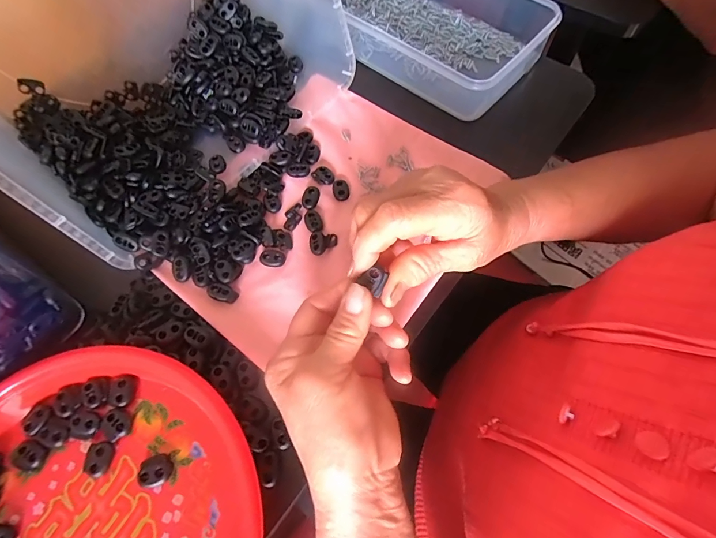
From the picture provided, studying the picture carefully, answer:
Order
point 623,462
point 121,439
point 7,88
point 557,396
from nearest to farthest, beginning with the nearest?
point 623,462 < point 557,396 < point 121,439 < point 7,88

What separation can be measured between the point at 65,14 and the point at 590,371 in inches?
19.19

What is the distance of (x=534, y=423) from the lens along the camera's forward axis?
24.0 cm

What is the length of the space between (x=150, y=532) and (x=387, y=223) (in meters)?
0.251

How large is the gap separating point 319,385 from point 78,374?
0.641 ft

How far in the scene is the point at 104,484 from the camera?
0.257 meters

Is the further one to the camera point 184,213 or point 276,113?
point 276,113

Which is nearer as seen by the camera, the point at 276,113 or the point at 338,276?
the point at 338,276

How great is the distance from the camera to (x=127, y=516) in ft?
0.821

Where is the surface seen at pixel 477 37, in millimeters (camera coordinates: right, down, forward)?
(132, -255, 416)

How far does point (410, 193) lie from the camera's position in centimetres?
22.8

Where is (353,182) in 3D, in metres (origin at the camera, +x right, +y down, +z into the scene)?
(-0.005, -0.082, 0.355)

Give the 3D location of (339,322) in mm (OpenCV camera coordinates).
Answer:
(-11, 33, 230)

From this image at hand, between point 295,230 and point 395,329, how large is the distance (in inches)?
5.60

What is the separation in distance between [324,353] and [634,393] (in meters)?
0.172

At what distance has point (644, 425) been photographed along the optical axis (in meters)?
0.192

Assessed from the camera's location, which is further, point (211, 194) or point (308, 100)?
point (308, 100)

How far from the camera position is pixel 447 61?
411 mm

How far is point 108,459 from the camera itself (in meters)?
0.260

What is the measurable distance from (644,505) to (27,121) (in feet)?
1.608

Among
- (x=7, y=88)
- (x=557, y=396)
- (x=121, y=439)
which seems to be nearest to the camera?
(x=557, y=396)

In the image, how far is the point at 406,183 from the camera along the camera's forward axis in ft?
0.771

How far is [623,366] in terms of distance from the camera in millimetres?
217
